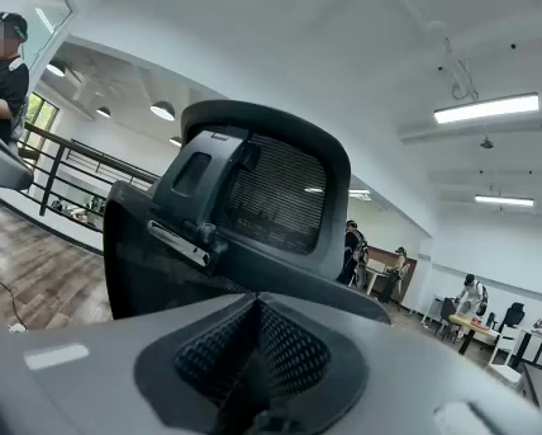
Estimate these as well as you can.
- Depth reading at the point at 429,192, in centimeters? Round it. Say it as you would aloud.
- Three hundred sixty-seven centimetres.
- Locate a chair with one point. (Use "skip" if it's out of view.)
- 232,194
